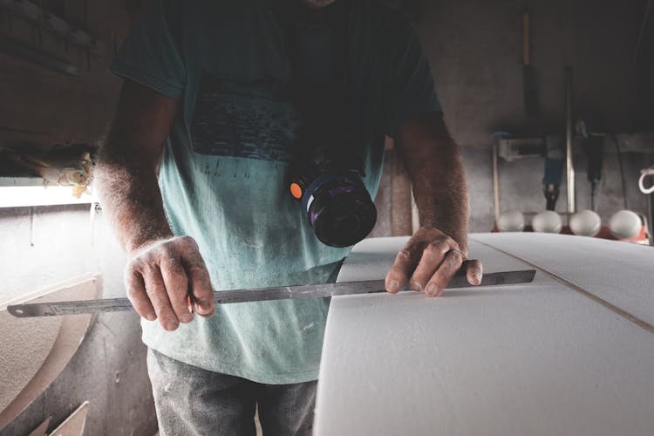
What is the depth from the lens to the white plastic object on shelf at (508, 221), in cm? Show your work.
Edge pixels: (496, 221), (525, 221)
Physical span across the view: about 18.6 cm
Apparent span = 525 - 496 = 29 px
Focal length: about 400 px
Depth = focal length * physical span / apparent span = 400 * 18.6 / 29 = 256.6 cm
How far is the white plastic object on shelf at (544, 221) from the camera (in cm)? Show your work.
Edge pixels: (531, 221), (562, 221)
Physical span across the view: about 19.0 cm
Apparent span = 562 - 531 = 31 px
Depth = focal length * physical span / apparent span = 400 * 19.0 / 31 = 245.2 cm
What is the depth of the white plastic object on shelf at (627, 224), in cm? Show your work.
Edge pixels: (608, 224), (642, 224)
Physical span across the view: about 18.9 cm
Apparent span = 642 - 608 = 34 px
Depth = focal length * physical span / apparent span = 400 * 18.9 / 34 = 222.4 cm
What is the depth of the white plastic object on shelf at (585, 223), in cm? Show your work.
Edge pixels: (568, 223), (601, 223)
Physical span across the view: about 19.2 cm
Apparent span = 601 - 568 = 33 px
Depth = focal length * physical span / apparent span = 400 * 19.2 / 33 = 232.7 cm
